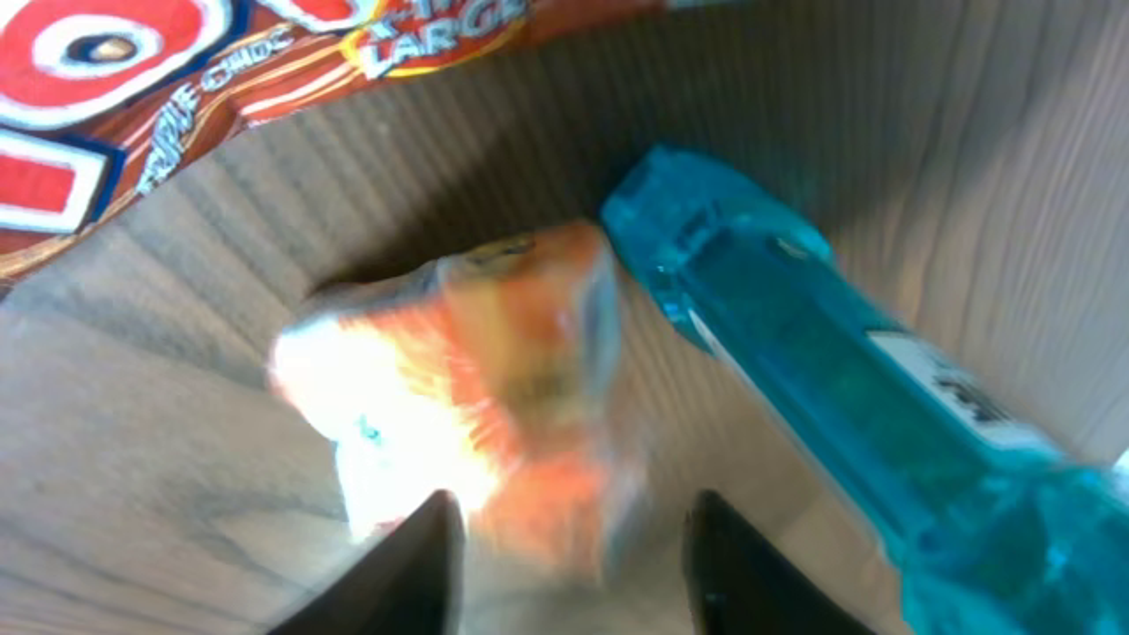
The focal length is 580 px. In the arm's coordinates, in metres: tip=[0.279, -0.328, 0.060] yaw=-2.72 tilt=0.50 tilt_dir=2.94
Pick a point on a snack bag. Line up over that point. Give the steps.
Snack bag: pixel (417, 341)
Going straight down, the gripper lands at: (506, 399)
Gap right in the image ≈ -0.013 m
Gap up in the image ≈ 0.012 m
Image right, in the arm's axes = (cos(yaw), sin(yaw)) = (cos(-2.72), sin(-2.72)) = (-0.912, -0.409)
Image up, in the arm's axes = (-sin(yaw), cos(yaw)) = (0.409, -0.912)
Move = gap right × image right + gap up × image up = -0.013 × (-0.912, -0.409) + 0.012 × (0.409, -0.912) = (0.017, -0.006) m
Goal = tip + move = (0.279, -0.328) + (0.017, -0.006) = (0.296, -0.334) m
Length of the move = √(0.017² + (-0.006)²) = 0.018 m
Lined up before moving (within 0.02 m)? 0.018 < 0.02, so yes
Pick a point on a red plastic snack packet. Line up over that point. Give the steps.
Red plastic snack packet: pixel (138, 80)
Going straight down, the gripper lands at: (506, 399)
Gap right in the image ≈ -0.040 m
Gap up in the image ≈ 0.062 m
Image right, in the arm's axes = (cos(yaw), sin(yaw)) = (cos(-2.72), sin(-2.72)) = (-0.912, -0.409)
Image up, in the arm's axes = (-sin(yaw), cos(yaw)) = (0.409, -0.912)
Move = gap right × image right + gap up × image up = -0.040 × (-0.912, -0.409) + 0.062 × (0.409, -0.912) = (0.062, -0.040) m
Goal = tip + move = (0.279, -0.328) + (0.062, -0.040) = (0.341, -0.368) m
Length of the move = √(0.062² + (-0.040)²) = 0.074 m
Lined up before moving (within 0.02 m)? 0.074 ≥ 0.02, so no
